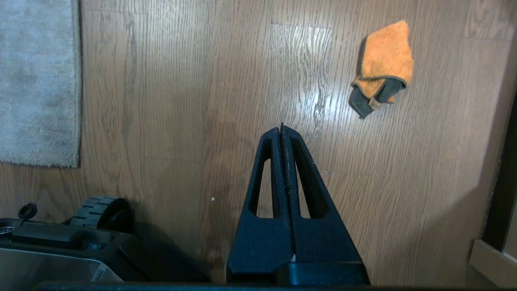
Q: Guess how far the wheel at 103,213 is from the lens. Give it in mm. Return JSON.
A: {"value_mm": 477}
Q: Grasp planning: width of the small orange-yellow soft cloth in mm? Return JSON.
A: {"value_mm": 95}
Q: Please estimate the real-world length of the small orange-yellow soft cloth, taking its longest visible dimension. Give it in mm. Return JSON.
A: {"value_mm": 173}
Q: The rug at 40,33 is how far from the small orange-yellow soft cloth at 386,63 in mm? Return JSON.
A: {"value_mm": 695}
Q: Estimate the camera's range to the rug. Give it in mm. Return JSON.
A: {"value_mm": 530}
